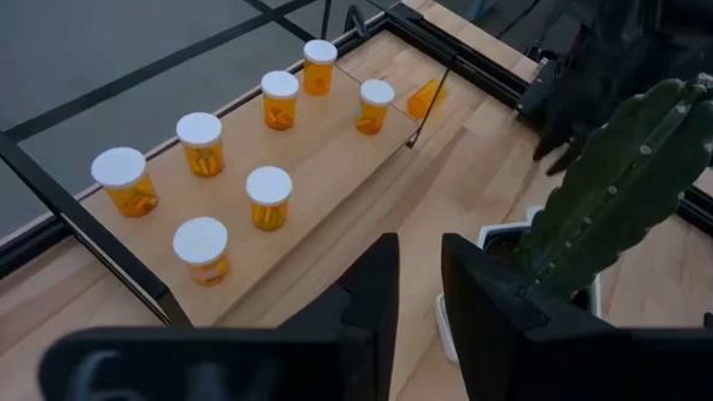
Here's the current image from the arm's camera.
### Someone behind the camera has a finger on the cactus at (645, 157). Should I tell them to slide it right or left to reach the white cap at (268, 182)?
left

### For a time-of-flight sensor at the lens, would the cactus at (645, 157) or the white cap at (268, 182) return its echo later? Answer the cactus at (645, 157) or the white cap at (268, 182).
the white cap

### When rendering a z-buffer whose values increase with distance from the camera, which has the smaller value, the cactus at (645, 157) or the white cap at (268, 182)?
the cactus

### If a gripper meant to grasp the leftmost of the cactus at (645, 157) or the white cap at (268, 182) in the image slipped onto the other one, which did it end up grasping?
the cactus

